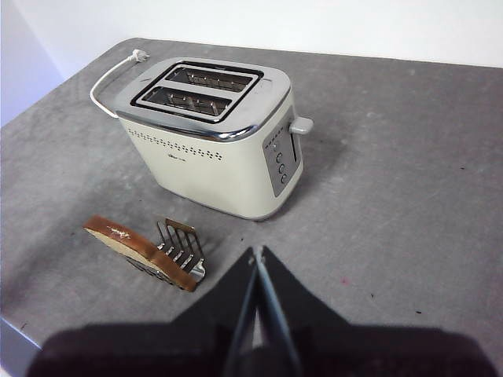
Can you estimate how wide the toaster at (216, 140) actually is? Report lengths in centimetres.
27.4 centimetres or so.
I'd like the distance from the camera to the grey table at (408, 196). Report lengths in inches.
20.2 inches, roughly.
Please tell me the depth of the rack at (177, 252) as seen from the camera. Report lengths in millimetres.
526 millimetres, roughly.
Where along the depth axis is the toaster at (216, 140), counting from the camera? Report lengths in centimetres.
41.5 centimetres from the camera.
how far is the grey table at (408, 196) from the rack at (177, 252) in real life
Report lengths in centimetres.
That's roughly 34.7 centimetres.
